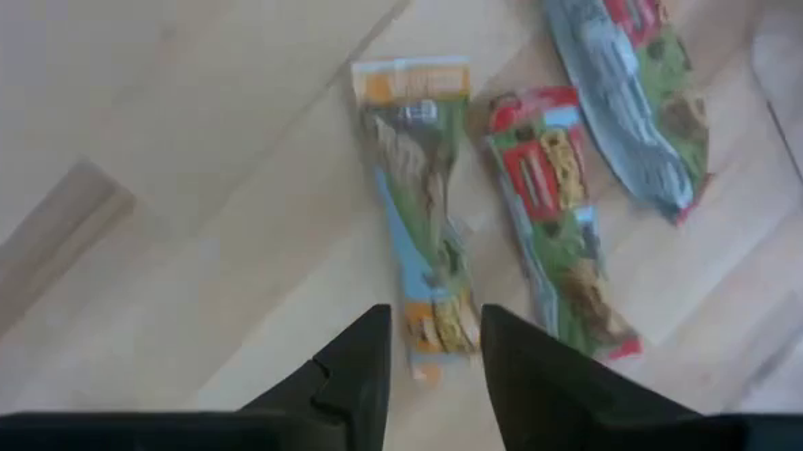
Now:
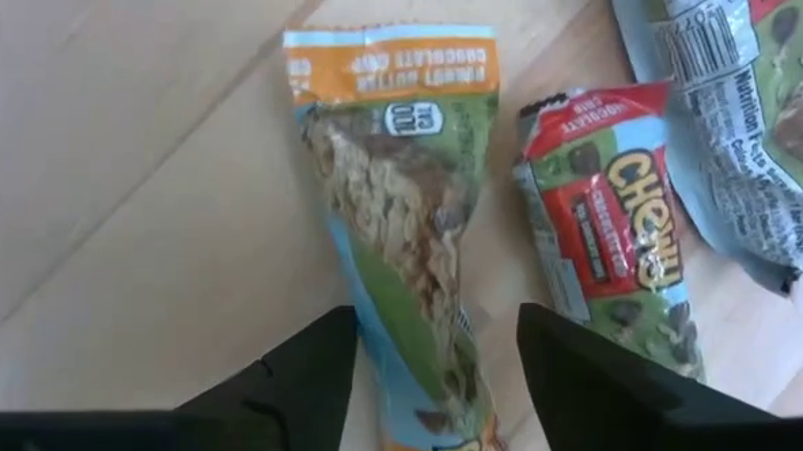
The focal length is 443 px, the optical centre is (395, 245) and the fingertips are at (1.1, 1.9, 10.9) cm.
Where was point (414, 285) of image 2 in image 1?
[420, 201]
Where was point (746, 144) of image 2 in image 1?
[641, 123]
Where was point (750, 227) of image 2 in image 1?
[652, 178]
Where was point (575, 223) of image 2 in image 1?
[520, 171]
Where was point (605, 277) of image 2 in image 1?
[539, 206]
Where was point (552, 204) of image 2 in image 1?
[506, 159]
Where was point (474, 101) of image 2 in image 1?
[457, 99]
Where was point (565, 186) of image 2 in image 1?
[514, 148]
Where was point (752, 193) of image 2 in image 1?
[651, 155]
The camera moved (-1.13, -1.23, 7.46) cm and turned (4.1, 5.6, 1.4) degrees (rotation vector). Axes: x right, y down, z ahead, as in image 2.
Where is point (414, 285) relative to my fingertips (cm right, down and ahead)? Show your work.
In image 1: (420, 201)
Lens distortion: small
Corrected for the turn = (420, 201) rotated by (-4.1, -5.6, -1.4) degrees = (376, 233)
Disparity in y = 233 - 285 = -52 px
Pixels from centre = 233 - 245 = -12 px
Depth = (focal length × move down - pixels from centre × move ahead) / disparity = (443 × (-1.23) - (-12) × 7.46) / (-52) = (-544.89 - (-89.52)) / (-52) = -455.37 / (-52) = 8.8 cm
Right of the camera = (x - centre x) × depth / focal length = (414 - 395) × 8.8 / 443 = 0.4 cm
Down from the camera = (y - centre y) × depth / focal length = (285 - 245) × 8.8 / 443 = 0.8 cm
From the fingertips = (right, down, depth) - fingertips = (0.4, 0.8, 8.8) - (1.1, 1.9, 10.9) = (-0.7, -1.1, -2.1) cm
Would the fingertips close on that exact spot? maybe
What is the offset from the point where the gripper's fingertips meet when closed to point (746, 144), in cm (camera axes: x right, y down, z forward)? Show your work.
In image 1: (641, 123)
Lens distortion: small
Corrected for the turn = (641, 123) rotated by (-4.1, -5.6, -1.4) degrees = (581, 156)
Disparity in x = 581 - 746 = -165 px
Pixels from centre = 581 - 395 = 186 px
Depth = (focal length × move right - pixels from centre × move ahead) / disparity = (443 × (-1.13) - 186 × 7.46) / (-165) = (-500.59 - 1387.56) / (-165) = -1888.15 / (-165) = 11.4 cm
Right of the camera = (x - centre x) × depth / focal length = (746 - 395) × 11.4 / 443 = 9.0 cm
Down from the camera = (y - centre y) × depth / focal length = (144 - 245) × 11.4 / 443 = -2.6 cm
From the fingertips = (right, down, depth) - fingertips = (9.0, -2.6, 11.4) - (1.1, 1.9, 10.9) = (7.9, -4.5, 0.5) cm
Would the fingertips close on that exact spot? no
